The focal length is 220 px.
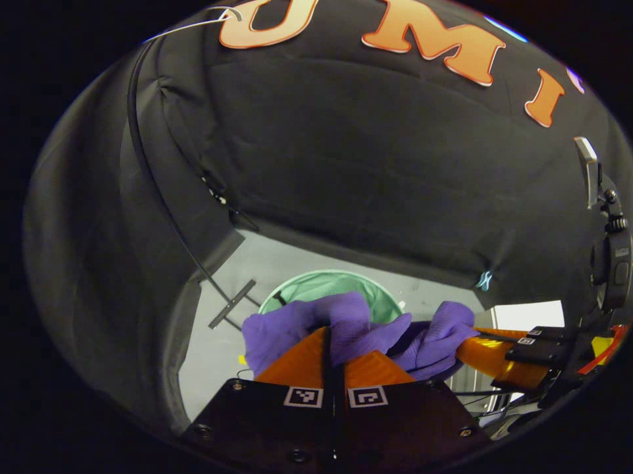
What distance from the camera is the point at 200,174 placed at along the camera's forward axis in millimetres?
801

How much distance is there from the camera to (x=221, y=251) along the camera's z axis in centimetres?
109.2

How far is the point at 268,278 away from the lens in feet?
3.495

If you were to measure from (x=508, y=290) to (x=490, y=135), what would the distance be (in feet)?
2.784

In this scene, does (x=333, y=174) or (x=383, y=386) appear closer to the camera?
(x=383, y=386)

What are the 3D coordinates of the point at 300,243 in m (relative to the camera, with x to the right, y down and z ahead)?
(-0.084, 0.036, 1.078)

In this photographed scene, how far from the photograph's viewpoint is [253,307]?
0.962m

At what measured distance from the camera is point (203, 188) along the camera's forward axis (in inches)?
33.29

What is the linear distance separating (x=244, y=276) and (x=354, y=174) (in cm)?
82.5

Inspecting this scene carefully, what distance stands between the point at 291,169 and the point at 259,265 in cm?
67.1

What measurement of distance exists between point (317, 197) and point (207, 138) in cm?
49.7

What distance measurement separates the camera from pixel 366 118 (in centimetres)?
40.0

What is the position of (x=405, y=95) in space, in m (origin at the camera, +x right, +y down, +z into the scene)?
(0.176, -0.339, 0.312)

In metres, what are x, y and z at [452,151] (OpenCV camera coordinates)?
(0.309, -0.230, 0.377)

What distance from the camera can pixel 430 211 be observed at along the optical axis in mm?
572

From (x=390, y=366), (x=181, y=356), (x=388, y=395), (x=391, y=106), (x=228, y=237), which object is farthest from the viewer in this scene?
(x=228, y=237)

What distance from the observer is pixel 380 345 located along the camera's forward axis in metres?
0.113

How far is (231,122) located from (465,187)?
0.714m

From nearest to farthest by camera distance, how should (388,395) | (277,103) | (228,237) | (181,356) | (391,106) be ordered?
(388,395), (391,106), (277,103), (181,356), (228,237)

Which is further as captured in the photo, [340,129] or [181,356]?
[181,356]

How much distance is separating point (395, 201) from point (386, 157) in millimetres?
178

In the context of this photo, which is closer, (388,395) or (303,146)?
(388,395)

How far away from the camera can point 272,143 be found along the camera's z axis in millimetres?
564
